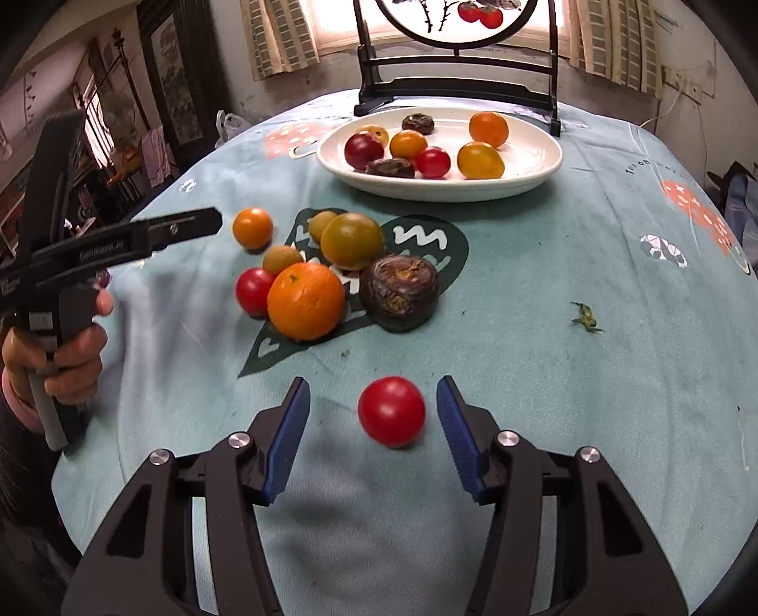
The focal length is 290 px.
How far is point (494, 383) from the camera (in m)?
0.129
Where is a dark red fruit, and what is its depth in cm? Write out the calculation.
Pixel: (391, 407)
Endpoints: (360, 421), (424, 403)
Size in pixels = sqrt((424 - 360)^2 + (421 - 403)^2) = 66 px
Actual size: about 2.7 cm
Distance = focal length * actual size / size in pixels = 290 * 2.7 / 66 = 11.9 cm
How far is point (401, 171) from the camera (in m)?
0.218
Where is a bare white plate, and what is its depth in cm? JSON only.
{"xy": [530, 155], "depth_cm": 25.5}
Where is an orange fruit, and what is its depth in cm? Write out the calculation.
Pixel: (306, 296)
Endpoints: (266, 301), (345, 301)
Size in pixels = 345 - 266 = 79 px
Actual size: about 4.3 cm
Distance = focal length * actual size / size in pixels = 290 * 4.3 / 79 = 15.8 cm
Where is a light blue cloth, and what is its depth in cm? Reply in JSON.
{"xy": [372, 529], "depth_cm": 9.6}
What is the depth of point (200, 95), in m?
1.007
